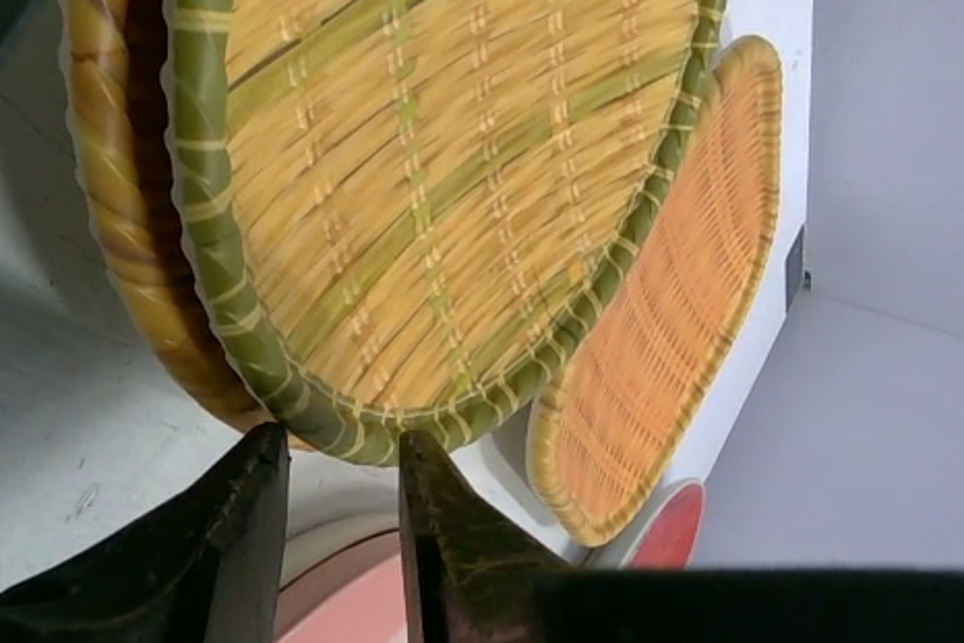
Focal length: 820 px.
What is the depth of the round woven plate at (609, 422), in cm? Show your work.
Physical span ≈ 19.9 cm
Edge pixels: (558, 516), (781, 98)
Apparent span = √((781 - 558)² + (516 - 98)²) = 474 px
Distance = focal length · physical span / apparent span = 820 · 19.9 / 474 = 34.4 cm
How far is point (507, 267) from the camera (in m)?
0.204
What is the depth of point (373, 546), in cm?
21.3
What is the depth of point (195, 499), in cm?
10.5
